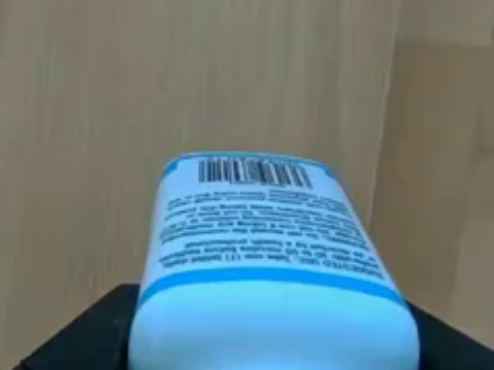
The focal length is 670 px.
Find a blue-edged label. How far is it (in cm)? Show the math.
Location: (259, 222)
Opposite edges: (153, 228), (362, 228)
Size in the image = 362 - 153 = 209 px
True size: about 3.2 cm
Distance = focal length * true size / size in the image = 670 * 3.2 / 209 = 10.3 cm
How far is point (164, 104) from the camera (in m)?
0.150
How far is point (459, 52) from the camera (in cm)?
18.6
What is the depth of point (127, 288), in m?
0.101
